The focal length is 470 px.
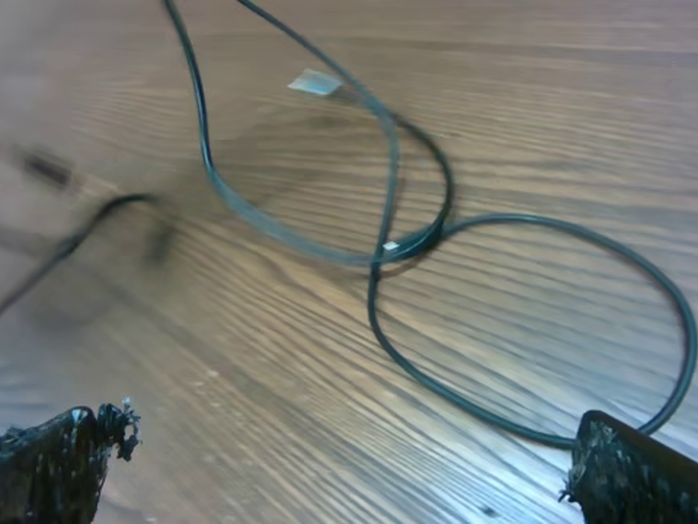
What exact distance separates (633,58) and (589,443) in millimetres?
285

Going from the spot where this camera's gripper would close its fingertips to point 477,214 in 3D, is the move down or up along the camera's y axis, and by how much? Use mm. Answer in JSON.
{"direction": "up", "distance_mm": 61}

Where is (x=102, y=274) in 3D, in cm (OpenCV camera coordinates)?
(-19.5, 1.0, 37.1)

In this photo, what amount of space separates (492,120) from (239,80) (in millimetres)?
256

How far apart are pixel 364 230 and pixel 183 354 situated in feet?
0.453

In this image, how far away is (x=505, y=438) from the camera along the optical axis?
0.207 meters

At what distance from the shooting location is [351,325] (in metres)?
0.265

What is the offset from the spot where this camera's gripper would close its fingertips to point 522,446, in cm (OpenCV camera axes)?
(7.5, 4.5, 10.8)

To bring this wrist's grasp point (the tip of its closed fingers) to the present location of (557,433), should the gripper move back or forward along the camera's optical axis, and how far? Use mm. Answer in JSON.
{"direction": "forward", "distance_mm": 106}

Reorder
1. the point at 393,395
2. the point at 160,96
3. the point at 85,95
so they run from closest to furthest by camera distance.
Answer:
the point at 393,395, the point at 160,96, the point at 85,95

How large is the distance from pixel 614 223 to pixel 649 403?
0.091 m

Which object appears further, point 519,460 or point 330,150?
point 330,150

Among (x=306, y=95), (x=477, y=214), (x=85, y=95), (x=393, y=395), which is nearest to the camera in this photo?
(x=393, y=395)

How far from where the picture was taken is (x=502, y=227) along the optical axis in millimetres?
261

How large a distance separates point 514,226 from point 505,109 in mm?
92

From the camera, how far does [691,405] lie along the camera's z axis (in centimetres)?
18.8

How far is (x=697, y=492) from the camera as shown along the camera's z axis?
0.064m

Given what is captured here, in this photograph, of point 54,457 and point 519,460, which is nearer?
point 54,457

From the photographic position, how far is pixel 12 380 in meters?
0.345

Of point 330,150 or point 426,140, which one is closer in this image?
point 426,140

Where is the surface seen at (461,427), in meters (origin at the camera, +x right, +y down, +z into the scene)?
(0.051, 0.075, 0.216)

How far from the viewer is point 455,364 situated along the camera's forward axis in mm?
232

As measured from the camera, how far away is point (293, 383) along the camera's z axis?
25.9cm

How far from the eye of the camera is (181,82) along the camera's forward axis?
488mm

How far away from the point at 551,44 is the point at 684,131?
113 mm

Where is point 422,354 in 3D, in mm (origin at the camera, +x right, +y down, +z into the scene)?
(37, 47, 241)

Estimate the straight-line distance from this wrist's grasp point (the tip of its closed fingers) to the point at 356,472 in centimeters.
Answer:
14.3
